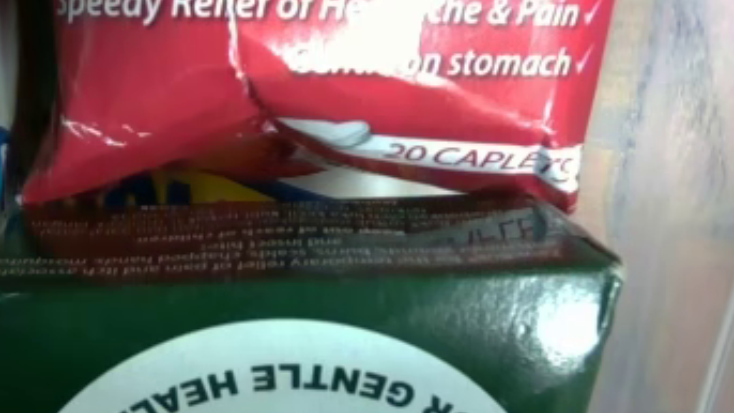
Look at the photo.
### which of the green Zam-Buk box at x=260, y=392 and the point at x=645, y=405 does the camera see from farther away
The point at x=645, y=405

### Based on this photo, what's the distance between the green Zam-Buk box at x=260, y=392 and the red medicine packet at x=302, y=7?
1.5 inches

### Along the viewing direction, how far away is the red medicine packet at x=302, y=7?
2.7 inches

